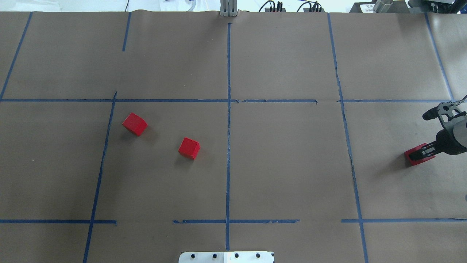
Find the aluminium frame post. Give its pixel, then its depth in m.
(228, 8), 0.991 m
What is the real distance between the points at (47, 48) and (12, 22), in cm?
21.1
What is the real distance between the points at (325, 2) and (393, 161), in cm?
80.4
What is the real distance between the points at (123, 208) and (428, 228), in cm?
91.2
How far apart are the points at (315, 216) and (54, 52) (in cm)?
109.7
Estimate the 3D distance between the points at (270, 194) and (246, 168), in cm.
10.8
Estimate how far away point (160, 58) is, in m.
0.962
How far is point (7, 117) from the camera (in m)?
0.860
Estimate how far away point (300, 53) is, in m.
0.976
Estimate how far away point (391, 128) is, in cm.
86.2
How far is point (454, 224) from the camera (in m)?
0.762
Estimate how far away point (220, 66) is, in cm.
94.7
